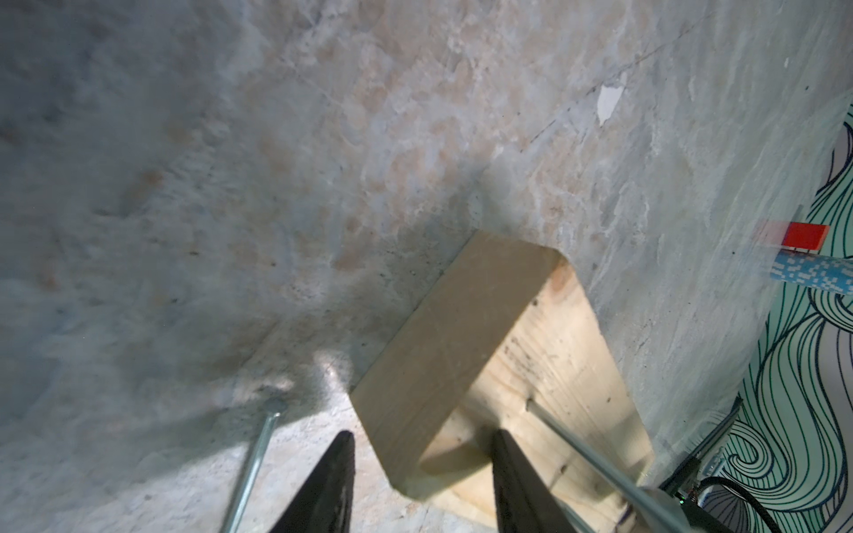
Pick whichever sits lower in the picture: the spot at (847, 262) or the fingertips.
In the picture, the fingertips appear lower than the spot at (847, 262).
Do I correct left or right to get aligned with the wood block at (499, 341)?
The answer is right.
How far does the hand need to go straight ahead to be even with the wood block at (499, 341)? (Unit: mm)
5 mm forward.
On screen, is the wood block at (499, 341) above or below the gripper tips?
In the photo, the wood block at (499, 341) is above the gripper tips.
